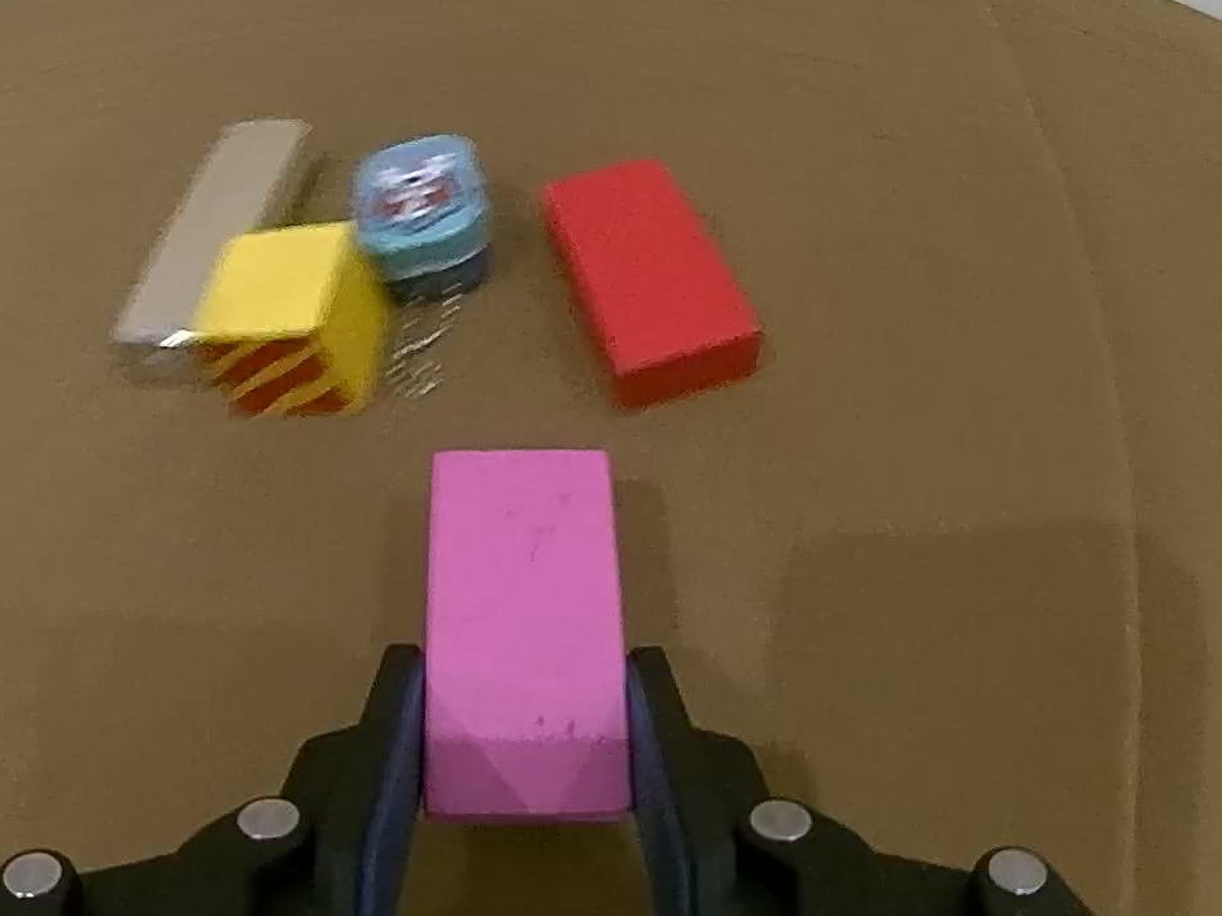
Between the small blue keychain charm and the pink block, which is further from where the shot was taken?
The small blue keychain charm

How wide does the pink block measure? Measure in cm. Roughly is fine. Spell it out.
Three centimetres

